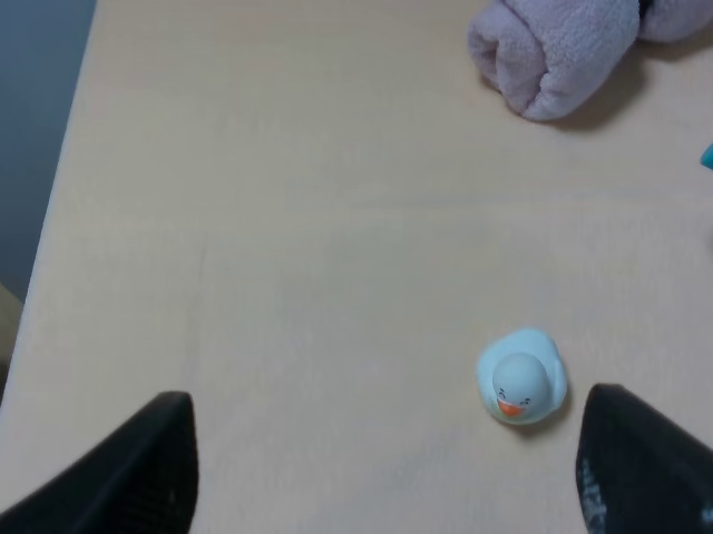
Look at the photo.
Query: Where in the image do you see the duck, and how far from the camera (in cm)?
Result: (521, 376), 33.4 centimeters
Query: Camera-to-tabletop at pixel (277, 223) range? [cm]
Result: 43.5 centimeters.
Query: Please estimate how far pixel (442, 316) lies from pixel (513, 477). [cm]
Result: 9.6 centimeters.
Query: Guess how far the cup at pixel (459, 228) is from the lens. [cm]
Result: No cup in this image.
Query: How far does the camera sit from pixel (692, 191)? [cm]
Result: 42.7 centimeters.
